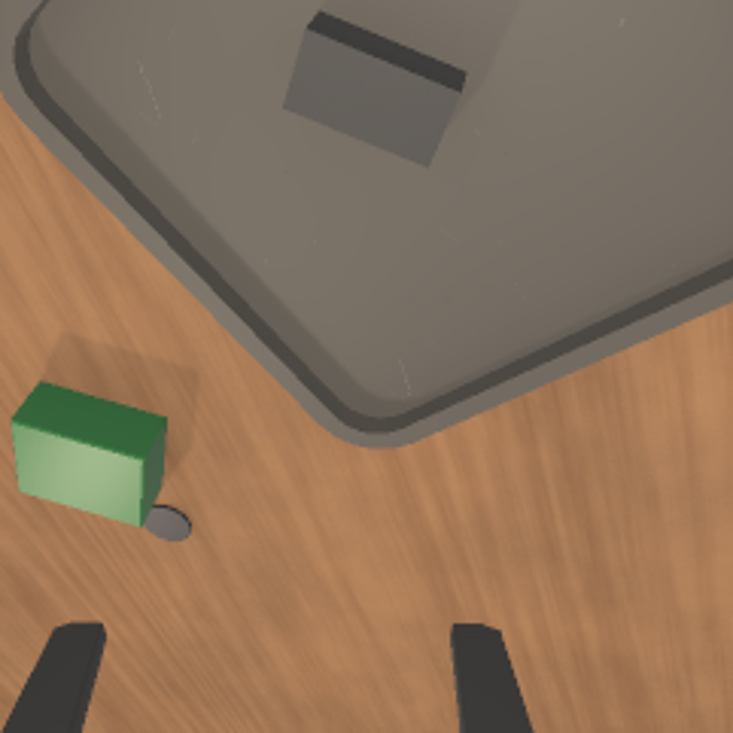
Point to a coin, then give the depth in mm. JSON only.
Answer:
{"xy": [168, 524], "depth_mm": 359}

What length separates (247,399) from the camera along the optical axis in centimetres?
30.6

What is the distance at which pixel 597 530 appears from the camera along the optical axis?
0.316 m

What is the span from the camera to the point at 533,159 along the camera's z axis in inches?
8.90

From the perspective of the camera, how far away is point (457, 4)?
0.672ft

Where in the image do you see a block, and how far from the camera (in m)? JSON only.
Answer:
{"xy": [372, 89], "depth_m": 0.206}

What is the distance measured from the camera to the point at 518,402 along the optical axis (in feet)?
0.931

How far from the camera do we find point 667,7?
19.8 centimetres

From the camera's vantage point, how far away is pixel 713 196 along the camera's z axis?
22.4 cm
